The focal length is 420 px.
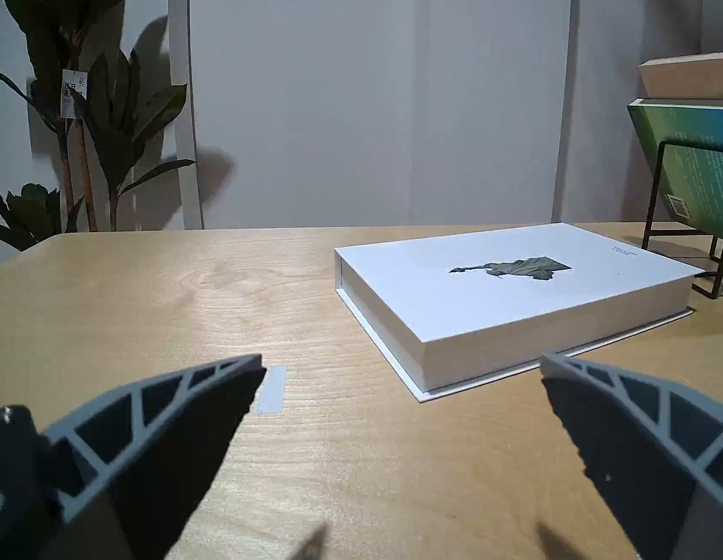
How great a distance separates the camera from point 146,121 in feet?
3.771

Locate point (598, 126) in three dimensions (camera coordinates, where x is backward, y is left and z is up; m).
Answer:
(-1.528, -0.967, 0.628)

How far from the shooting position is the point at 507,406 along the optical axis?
0.228 metres

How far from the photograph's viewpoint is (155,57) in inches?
45.89

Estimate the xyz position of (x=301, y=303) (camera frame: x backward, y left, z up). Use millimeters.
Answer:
(-358, 52, -20)

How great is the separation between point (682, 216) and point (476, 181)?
99.9 centimetres

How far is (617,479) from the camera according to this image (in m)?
0.075

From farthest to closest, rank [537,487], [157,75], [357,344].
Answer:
[157,75]
[357,344]
[537,487]

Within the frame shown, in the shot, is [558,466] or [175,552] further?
[558,466]

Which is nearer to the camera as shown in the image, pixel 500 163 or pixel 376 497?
pixel 376 497

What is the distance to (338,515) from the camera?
0.561ft

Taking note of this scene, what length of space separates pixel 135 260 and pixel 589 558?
0.482m

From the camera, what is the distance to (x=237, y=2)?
4.232 feet

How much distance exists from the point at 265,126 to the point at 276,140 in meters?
0.064

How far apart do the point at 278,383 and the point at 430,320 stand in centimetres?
9.9

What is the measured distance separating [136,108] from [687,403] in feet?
4.738

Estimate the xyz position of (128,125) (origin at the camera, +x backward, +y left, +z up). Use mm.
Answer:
(-1138, 671, 430)

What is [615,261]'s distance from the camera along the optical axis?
0.322 meters

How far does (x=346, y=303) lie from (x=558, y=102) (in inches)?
52.76

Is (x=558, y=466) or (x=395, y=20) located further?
(x=395, y=20)

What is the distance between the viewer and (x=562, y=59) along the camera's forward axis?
125.5 centimetres

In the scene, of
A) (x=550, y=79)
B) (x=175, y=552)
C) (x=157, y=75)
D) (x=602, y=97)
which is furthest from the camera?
(x=602, y=97)

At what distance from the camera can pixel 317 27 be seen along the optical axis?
1335mm
